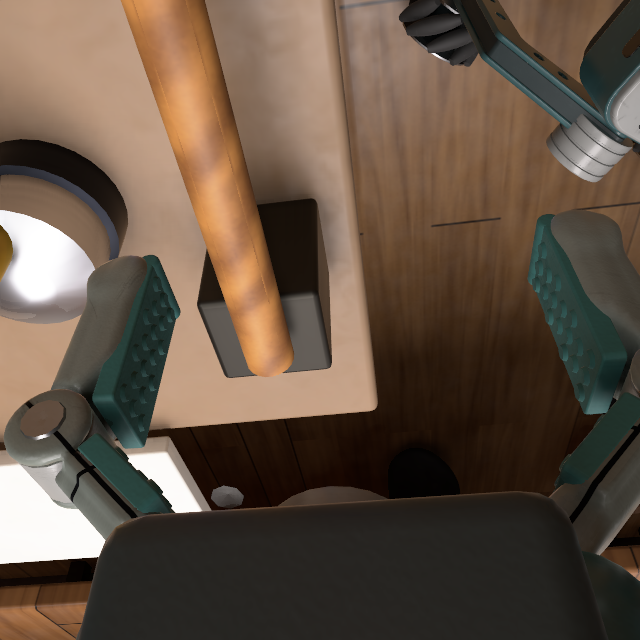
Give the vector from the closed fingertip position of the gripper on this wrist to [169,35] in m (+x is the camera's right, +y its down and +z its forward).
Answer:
(-0.056, -0.086, 0.089)

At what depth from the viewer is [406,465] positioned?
196.8 centimetres

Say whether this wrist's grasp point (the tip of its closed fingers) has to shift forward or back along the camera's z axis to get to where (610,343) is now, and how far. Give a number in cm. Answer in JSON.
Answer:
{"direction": "back", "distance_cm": 3.1}

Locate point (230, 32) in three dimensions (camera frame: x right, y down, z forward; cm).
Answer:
(-4.7, -15.2, 32.4)

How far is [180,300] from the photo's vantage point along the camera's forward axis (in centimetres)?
46.8

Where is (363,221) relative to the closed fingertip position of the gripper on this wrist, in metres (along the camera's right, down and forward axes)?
(0.090, -0.204, 1.220)

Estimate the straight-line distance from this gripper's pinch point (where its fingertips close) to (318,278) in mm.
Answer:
231

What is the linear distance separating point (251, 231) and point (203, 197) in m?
0.029

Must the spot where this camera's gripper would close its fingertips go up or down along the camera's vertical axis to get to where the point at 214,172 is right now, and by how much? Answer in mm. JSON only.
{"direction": "up", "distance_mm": 49}

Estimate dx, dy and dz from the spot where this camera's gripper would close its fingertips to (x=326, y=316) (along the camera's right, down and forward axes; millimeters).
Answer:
(-1, 9, 260)

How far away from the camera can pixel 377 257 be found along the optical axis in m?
1.416

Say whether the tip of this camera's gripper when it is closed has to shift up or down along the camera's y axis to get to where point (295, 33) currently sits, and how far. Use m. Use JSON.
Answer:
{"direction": "up", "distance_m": 0.140}

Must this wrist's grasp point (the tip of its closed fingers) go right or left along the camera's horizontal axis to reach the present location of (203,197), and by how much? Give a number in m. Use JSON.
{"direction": "left", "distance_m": 0.054}

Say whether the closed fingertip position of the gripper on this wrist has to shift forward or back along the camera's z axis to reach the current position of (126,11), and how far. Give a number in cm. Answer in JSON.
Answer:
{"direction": "forward", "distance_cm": 8.9}

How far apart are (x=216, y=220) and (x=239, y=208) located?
0.44 inches

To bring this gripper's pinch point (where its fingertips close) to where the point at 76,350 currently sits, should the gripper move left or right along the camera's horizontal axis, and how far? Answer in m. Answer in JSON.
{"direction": "left", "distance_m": 0.045}

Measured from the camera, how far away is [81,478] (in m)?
0.085

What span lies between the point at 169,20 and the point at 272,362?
18.3 centimetres

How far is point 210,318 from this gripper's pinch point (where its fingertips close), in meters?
0.241

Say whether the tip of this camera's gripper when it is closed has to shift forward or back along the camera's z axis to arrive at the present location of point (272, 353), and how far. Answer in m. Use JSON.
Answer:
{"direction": "forward", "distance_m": 0.214}
